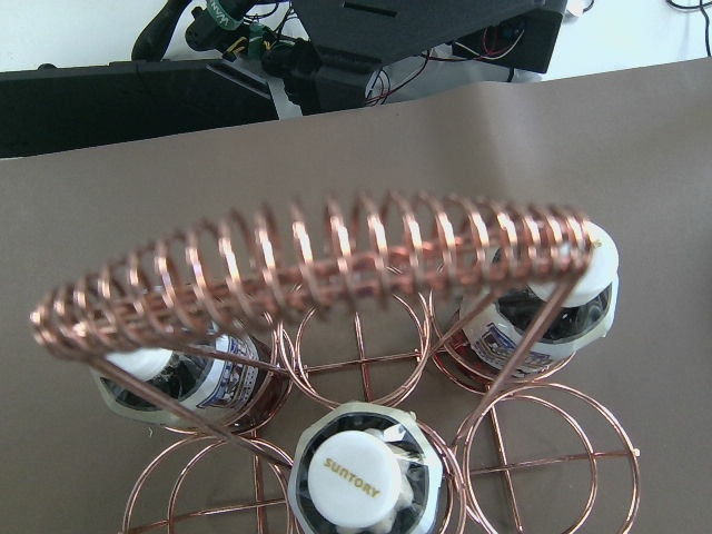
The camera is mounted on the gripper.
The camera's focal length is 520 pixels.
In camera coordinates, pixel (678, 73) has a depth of 19 inches.
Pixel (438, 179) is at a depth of 18 inches.
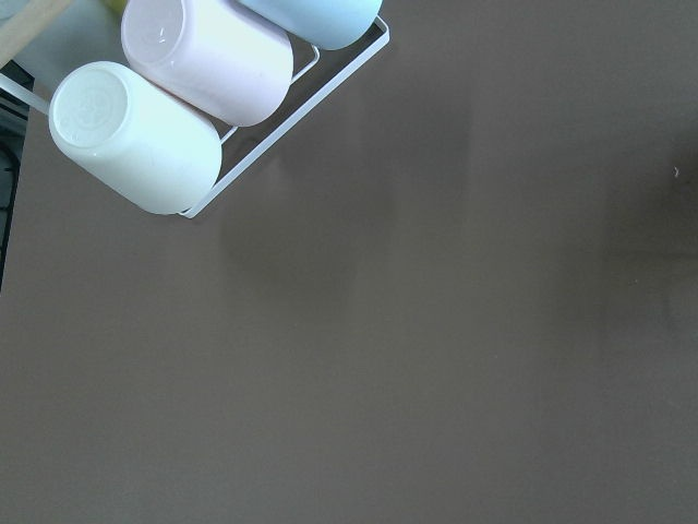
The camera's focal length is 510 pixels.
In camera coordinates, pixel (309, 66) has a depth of 17 inches.
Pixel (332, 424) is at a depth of 15 inches.
